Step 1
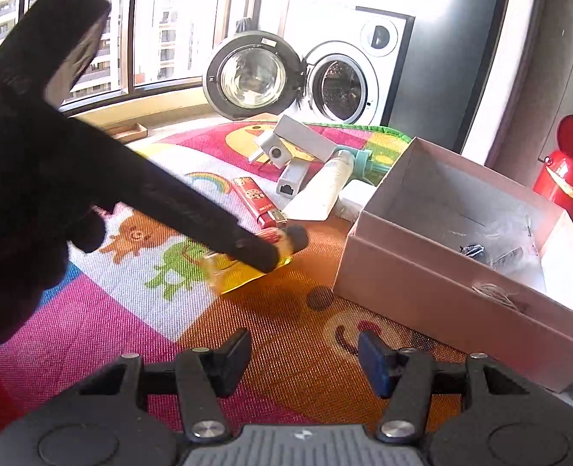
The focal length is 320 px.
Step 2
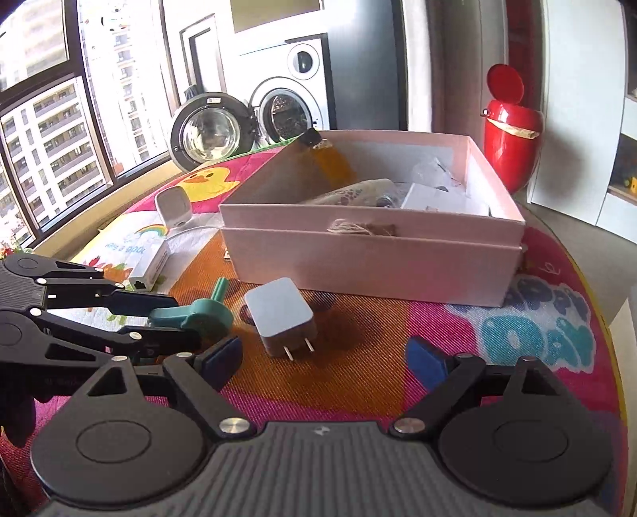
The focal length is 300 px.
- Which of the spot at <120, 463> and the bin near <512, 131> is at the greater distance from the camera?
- The bin near <512, 131>
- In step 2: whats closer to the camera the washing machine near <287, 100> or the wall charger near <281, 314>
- The wall charger
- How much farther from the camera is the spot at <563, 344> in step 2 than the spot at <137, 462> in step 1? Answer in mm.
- 107 mm
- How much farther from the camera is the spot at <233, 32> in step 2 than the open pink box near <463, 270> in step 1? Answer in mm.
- 1082 mm
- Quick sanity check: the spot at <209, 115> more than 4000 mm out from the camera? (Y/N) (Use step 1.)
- N
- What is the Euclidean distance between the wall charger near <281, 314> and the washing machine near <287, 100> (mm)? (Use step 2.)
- 1548 mm
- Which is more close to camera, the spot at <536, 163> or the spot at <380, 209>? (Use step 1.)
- The spot at <380, 209>
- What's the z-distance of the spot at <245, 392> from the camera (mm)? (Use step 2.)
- 158 mm
